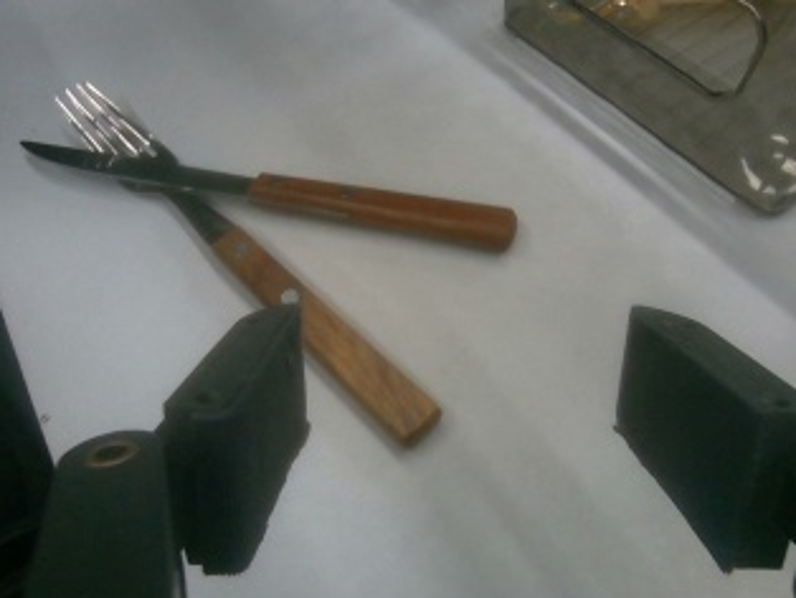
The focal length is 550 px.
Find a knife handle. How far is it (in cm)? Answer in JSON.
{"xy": [475, 224], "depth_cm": 19.0}
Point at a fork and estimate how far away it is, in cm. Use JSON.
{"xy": [381, 386], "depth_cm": 16.4}
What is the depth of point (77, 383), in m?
0.180
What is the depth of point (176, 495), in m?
0.069
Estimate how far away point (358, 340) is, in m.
0.171
